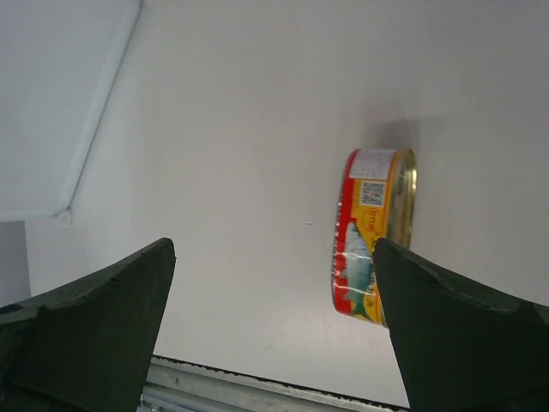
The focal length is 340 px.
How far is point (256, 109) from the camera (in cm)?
38.1
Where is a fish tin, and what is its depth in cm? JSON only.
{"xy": [378, 189], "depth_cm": 24.7}
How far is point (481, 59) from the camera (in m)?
0.267
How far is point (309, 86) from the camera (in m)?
0.346
